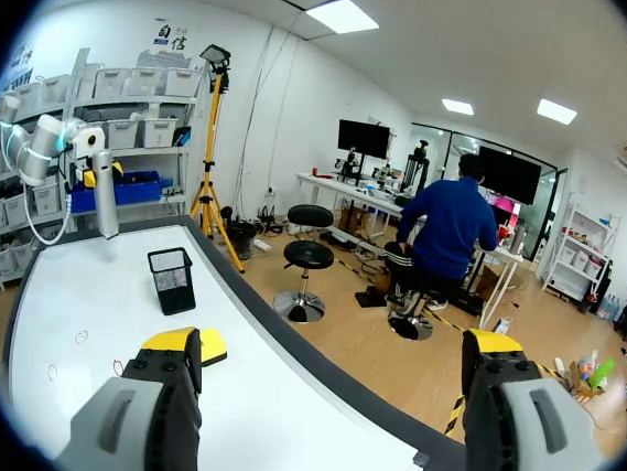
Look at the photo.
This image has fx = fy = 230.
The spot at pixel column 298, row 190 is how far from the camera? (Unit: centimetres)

around 275.9 centimetres

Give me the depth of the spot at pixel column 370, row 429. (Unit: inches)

around 8.8 inches

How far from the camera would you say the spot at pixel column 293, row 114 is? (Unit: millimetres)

around 2862 millimetres

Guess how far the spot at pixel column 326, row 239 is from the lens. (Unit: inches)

around 114.5 inches

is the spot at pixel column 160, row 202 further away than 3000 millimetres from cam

no

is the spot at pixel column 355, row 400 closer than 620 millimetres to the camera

yes

